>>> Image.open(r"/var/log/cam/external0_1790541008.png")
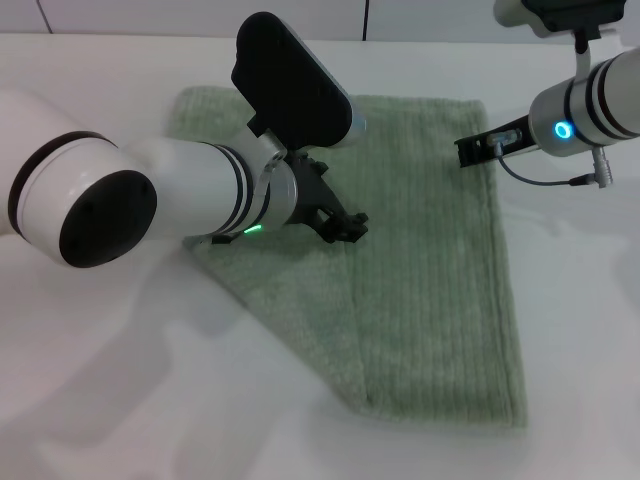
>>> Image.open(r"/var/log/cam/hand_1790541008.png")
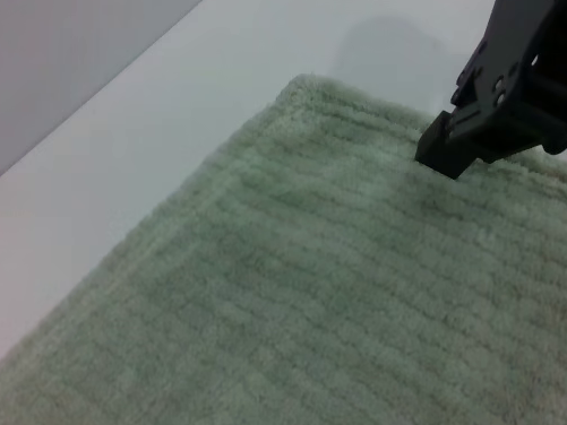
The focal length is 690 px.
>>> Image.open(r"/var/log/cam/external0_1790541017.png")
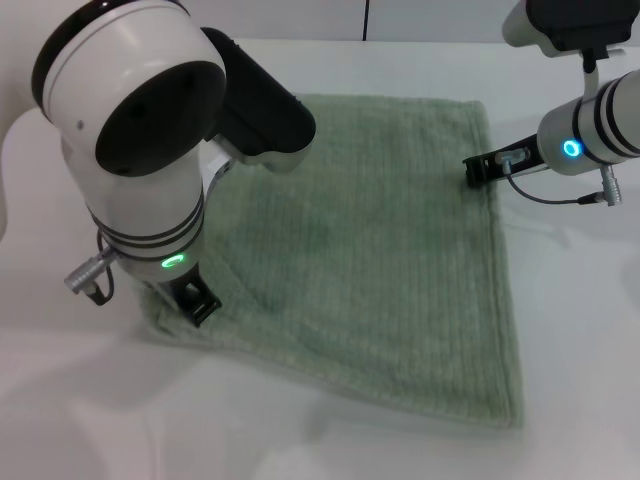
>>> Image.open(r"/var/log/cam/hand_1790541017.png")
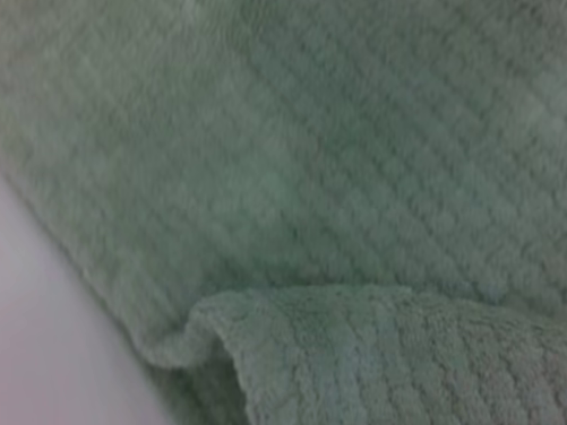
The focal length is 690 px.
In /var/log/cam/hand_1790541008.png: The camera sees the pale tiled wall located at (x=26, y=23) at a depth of 349 millimetres.
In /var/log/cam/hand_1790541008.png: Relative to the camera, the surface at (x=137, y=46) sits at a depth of 416 millimetres.
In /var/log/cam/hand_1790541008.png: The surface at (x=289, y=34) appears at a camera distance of 405 millimetres.
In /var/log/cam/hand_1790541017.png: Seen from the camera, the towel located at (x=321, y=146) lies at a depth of 233 millimetres.
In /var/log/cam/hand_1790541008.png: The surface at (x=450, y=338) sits 261 millimetres from the camera.
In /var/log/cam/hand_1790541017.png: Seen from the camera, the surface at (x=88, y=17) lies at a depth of 256 millimetres.
